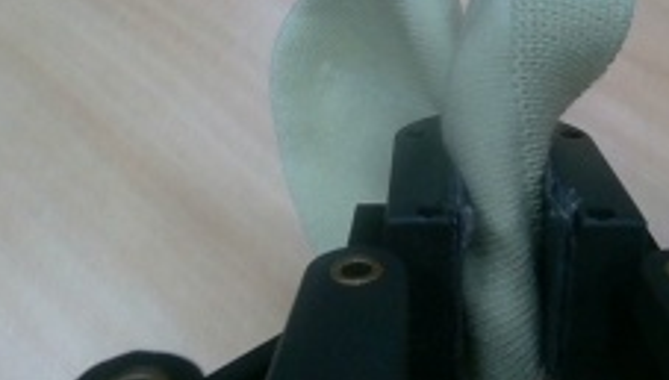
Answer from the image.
Question: The pale green sock at pixel column 493, row 69: more than 0.2 meters from the lens or not? (yes/no)
Answer: no

Question: Please report the distance between the lens and the surface at column 646, row 89. Round it. Use a full sentence.
Answer: From where the picture was taken, the surface at column 646, row 89 is about 0.20 meters away.

Question: Need depth of the surface at column 225, row 296 from the camera. Round it. Use a full sentence.
Answer: The surface at column 225, row 296 is at a depth of 0.19 meters.

Question: Is the surface at column 635, row 148 or the surface at column 284, row 60 the nearer one? Use a full sentence.
Answer: Measured from the camera, the closer of the surface at column 635, row 148 and the surface at column 284, row 60 is the surface at column 284, row 60.

Question: Camera distance of the surface at column 558, row 225? Round it. Use a full sentence.
Answer: The surface at column 558, row 225 sits 0.08 meters from the camera.

Question: Does the surface at column 661, row 228 or the surface at column 582, row 201 sit farther from the camera? Use a full sentence.
Answer: Of the surface at column 661, row 228 and the surface at column 582, row 201, the one sitting further away is the surface at column 661, row 228.

